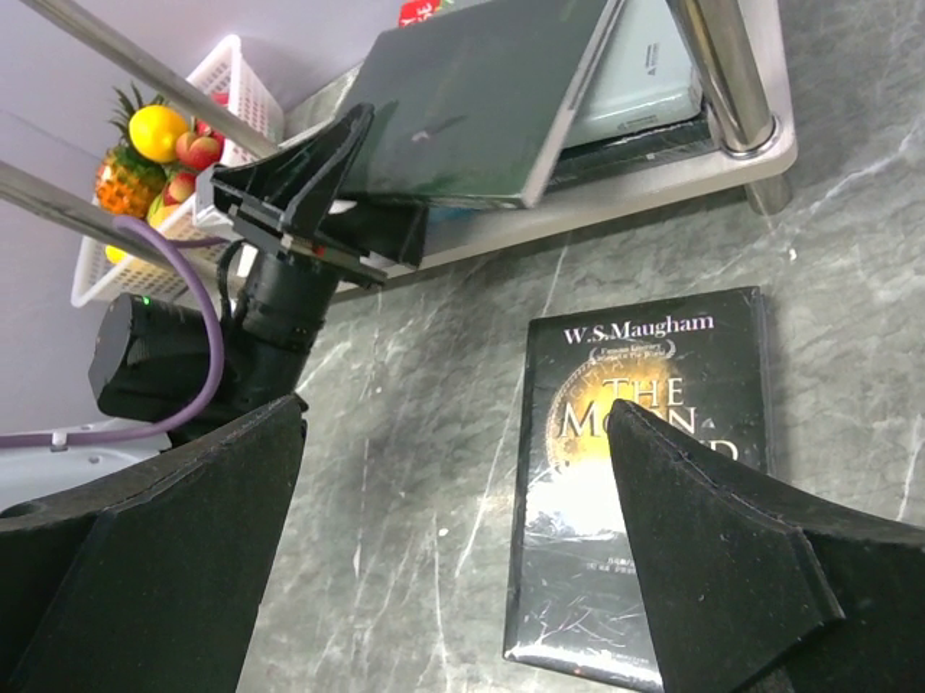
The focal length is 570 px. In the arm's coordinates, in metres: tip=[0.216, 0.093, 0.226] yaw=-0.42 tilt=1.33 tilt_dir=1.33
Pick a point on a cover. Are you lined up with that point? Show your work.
Cover: pixel (473, 90)
Where the gripper would land if it went straight down: (703, 504)
Offset right in the picture ≈ -0.064 m
Offset up in the picture ≈ 0.233 m
Picture right, in the arm's axes = (cos(yaw), sin(yaw)) = (cos(-0.42), sin(-0.42)) = (0.913, -0.408)
Picture up, in the arm's axes = (-sin(yaw), cos(yaw)) = (0.408, 0.913)
Move = offset right × picture right + offset up × picture up = -0.064 × (0.913, -0.408) + 0.233 × (0.408, 0.913) = (0.037, 0.239) m
Goal = tip + move = (0.216, 0.093) + (0.037, 0.239) = (0.253, 0.332) m
Length of the move = √(0.037² + 0.239²) = 0.242 m
Lined up (within 0.02 m)? 0.242 ≥ 0.02, so no
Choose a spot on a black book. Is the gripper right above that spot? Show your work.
Black book: pixel (685, 357)
Where the gripper would land if it went straight down: (703, 504)
Offset right in the picture ≈ 0.007 m (as if seen from straight overhead; perspective puts the point's pixel left of the landing spot)
Offset up in the picture ≈ 0.080 m
Picture right, in the arm's axes = (cos(yaw), sin(yaw)) = (cos(-0.42), sin(-0.42)) = (0.913, -0.408)
Picture up, in the arm's axes = (-sin(yaw), cos(yaw)) = (0.408, 0.913)
Move = offset right × picture right + offset up × picture up = 0.007 × (0.913, -0.408) + 0.080 × (0.408, 0.913) = (0.039, 0.070) m
Goal = tip + move = (0.216, 0.093) + (0.039, 0.070) = (0.255, 0.163) m
Length of the move = √(0.039² + 0.070²) = 0.080 m
Lined up (within 0.02 m)? 0.080 ≥ 0.02, so no
